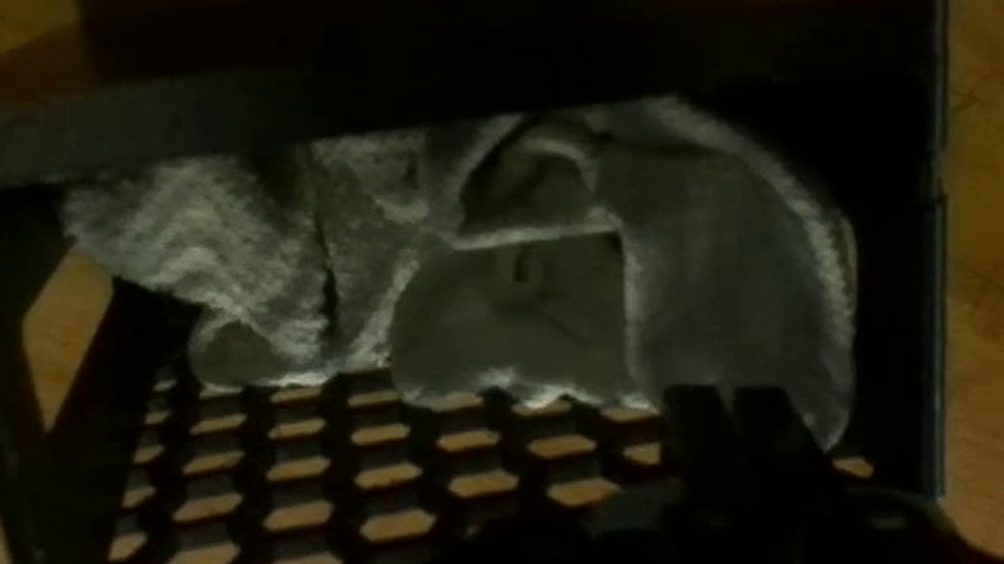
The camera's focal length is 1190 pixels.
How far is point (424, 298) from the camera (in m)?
0.218
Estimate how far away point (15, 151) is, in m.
0.135
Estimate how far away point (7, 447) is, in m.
0.150
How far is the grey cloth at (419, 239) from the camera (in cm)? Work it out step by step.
Physical size ≈ 12.6 cm
Endpoints: (59, 205), (856, 282)
Size in the image = √((856 - 59)² + (282 - 205)²) = 801 px
Distance from the camera = focal length × physical size / size in the image = 1190 × 12.6 / 801 = 18.7 cm
